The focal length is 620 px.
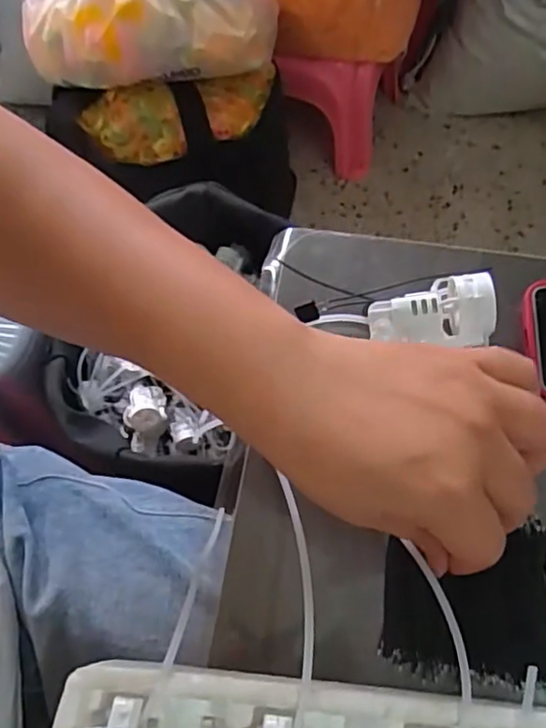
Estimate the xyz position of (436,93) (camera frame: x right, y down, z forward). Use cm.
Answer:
(37.9, -61.4, 144.2)

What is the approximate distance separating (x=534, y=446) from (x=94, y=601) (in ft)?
0.88

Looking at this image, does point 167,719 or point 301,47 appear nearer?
point 167,719

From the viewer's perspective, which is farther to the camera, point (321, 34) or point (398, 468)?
point (321, 34)

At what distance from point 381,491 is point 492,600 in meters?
0.12

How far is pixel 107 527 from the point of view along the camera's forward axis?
0.40m

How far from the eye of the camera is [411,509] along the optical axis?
232 millimetres

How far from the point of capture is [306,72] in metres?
1.26

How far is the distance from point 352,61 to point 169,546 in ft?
3.59

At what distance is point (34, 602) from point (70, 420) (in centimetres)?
35.0

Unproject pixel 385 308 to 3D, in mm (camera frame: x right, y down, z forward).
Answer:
(62, -30, 339)

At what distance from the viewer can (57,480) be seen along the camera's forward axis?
43.0cm

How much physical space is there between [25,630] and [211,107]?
0.91 meters

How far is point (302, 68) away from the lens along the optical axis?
124.9 centimetres

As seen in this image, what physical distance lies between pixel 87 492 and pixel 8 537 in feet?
0.18

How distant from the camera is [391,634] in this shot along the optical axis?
0.28m

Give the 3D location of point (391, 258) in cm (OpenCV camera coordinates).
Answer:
(7.6, -6.7, 39.7)

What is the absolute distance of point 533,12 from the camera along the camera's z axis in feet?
4.02

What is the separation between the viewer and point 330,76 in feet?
4.10

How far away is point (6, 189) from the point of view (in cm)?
28.2

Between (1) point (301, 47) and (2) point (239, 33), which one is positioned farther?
(1) point (301, 47)

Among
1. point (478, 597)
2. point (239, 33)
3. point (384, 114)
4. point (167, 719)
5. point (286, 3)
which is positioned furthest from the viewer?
point (384, 114)

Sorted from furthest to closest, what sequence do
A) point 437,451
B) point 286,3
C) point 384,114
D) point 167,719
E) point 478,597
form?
point 384,114, point 286,3, point 478,597, point 167,719, point 437,451
